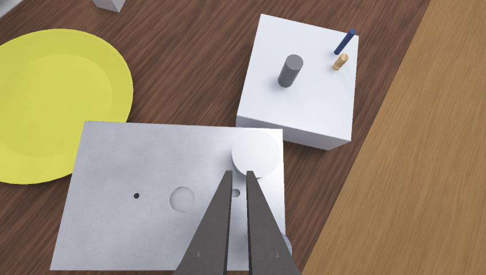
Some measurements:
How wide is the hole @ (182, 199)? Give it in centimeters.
2 cm.

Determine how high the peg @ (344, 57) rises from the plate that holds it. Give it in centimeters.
2 cm.

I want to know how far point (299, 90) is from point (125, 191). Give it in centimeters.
19 cm.

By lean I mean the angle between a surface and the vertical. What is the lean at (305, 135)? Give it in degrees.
0°.

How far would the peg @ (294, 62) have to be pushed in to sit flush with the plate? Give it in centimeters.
3 cm.

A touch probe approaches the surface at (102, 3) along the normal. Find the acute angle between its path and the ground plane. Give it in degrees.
0°.

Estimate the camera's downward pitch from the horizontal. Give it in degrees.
75°.

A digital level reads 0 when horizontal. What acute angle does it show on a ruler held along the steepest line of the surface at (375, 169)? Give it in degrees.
0°.

